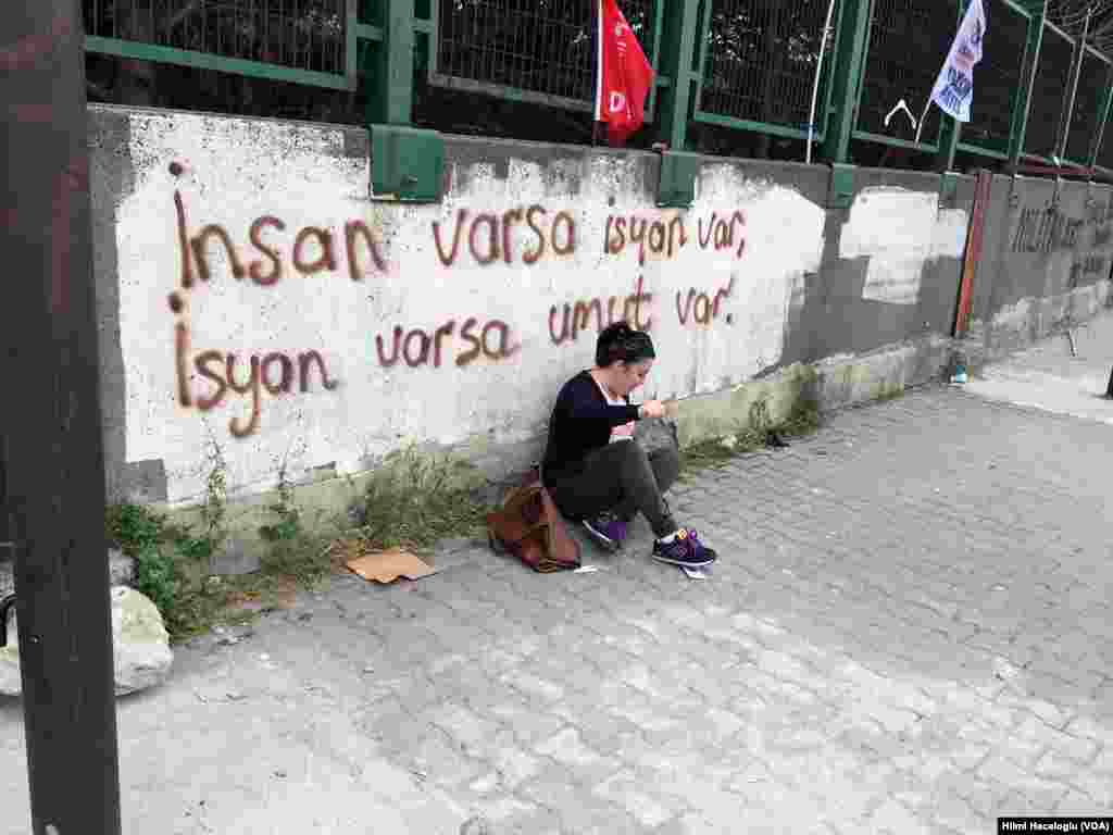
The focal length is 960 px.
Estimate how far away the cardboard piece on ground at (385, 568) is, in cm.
405.5
